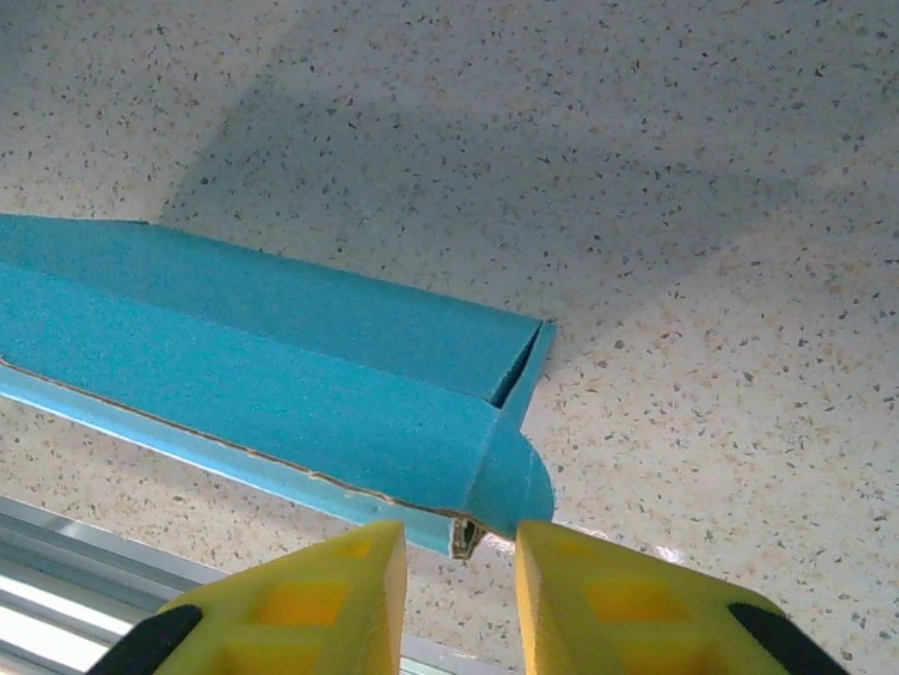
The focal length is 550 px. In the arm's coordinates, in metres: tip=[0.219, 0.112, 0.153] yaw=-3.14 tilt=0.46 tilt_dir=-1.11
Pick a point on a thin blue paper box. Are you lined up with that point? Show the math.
Thin blue paper box: pixel (357, 397)
Spot straight below the gripper: (464, 538)
Gap right in the image ≈ -0.026 m
Gap up in the image ≈ 0.023 m
Image right, in the arm's axes = (cos(yaw), sin(yaw)) = (cos(-3.14), sin(-3.14)) = (-1.000, -0.002)
Image up, in the arm's axes = (-sin(yaw), cos(yaw)) = (0.002, -1.000)
Move = gap right × image right + gap up × image up = -0.026 × (-1.000, -0.002) + 0.023 × (0.002, -1.000) = (0.026, -0.023) m
Target = tip + move = (0.219, 0.112) + (0.026, -0.023) = (0.245, 0.089) m
Length of the move = √(0.026² + (-0.023)²) = 0.035 m
Lined up (within 0.02 m)? 0.035 ≥ 0.02, so no
